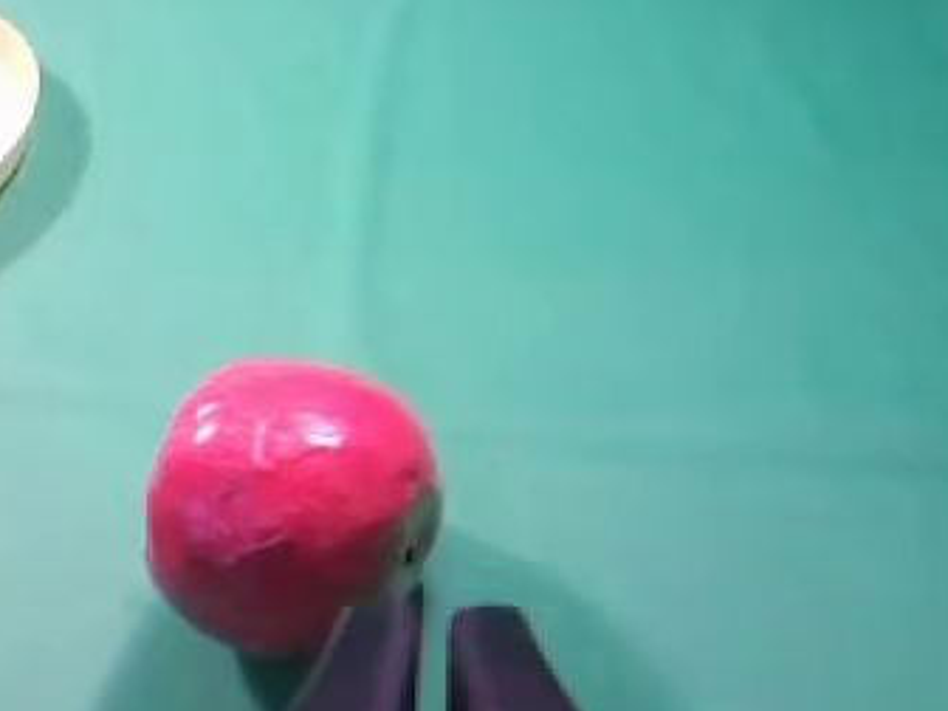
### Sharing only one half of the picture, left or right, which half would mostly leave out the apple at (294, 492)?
right

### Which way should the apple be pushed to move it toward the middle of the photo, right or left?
right

